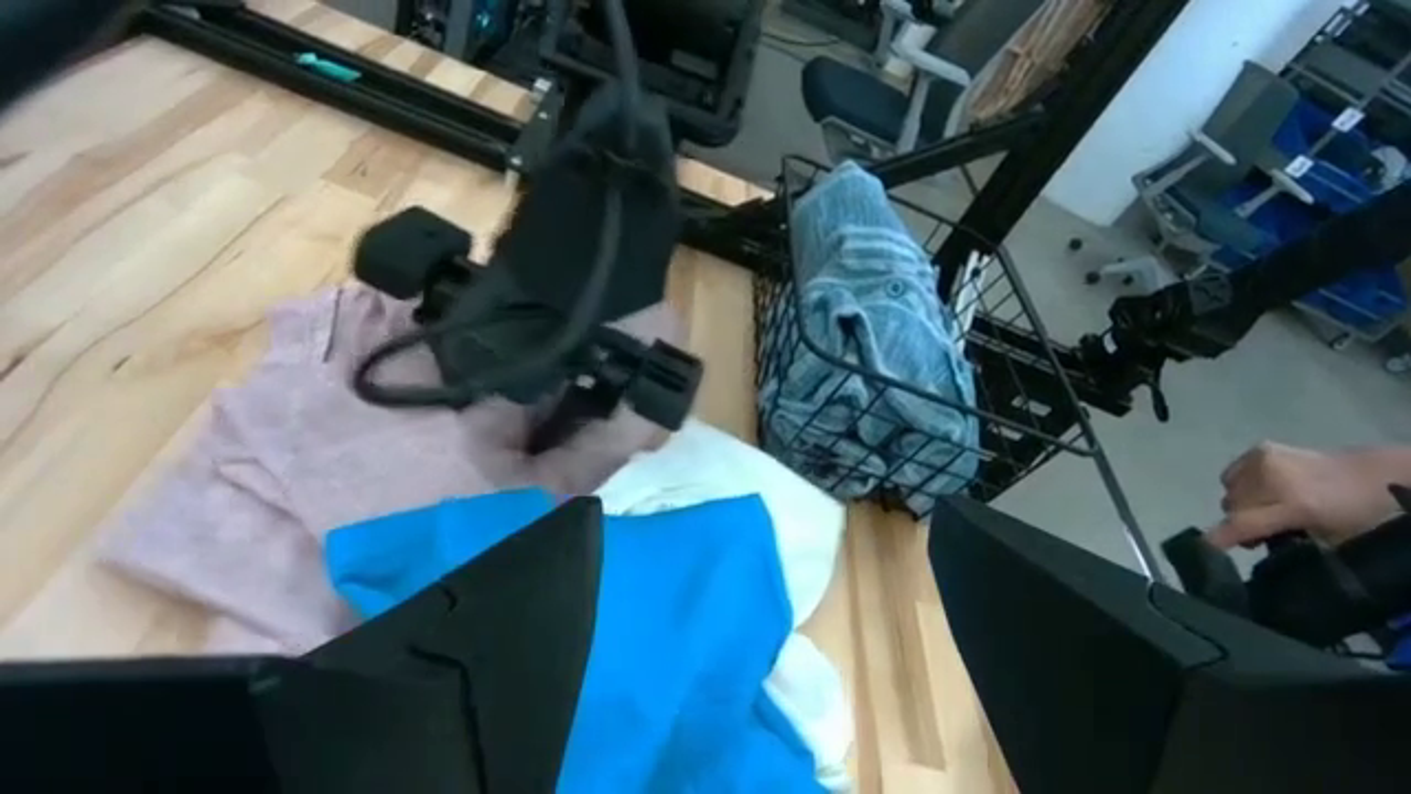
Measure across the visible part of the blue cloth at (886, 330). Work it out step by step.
Physical size: about 19.6 cm
Edges: (856, 495), (905, 228)
Size in pixels = sqrt((905 - 856)^2 + (495 - 228)^2) = 271 px
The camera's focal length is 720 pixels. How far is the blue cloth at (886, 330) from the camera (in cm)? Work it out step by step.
Distance = focal length * physical size / size in pixels = 720 * 19.6 / 271 = 52.1 cm
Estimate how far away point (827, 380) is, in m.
0.466
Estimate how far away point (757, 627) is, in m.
0.340
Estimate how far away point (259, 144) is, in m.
0.542
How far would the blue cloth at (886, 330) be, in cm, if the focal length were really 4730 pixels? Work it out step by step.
Distance = focal length * physical size / size in pixels = 4730 * 19.6 / 271 = 342.1 cm
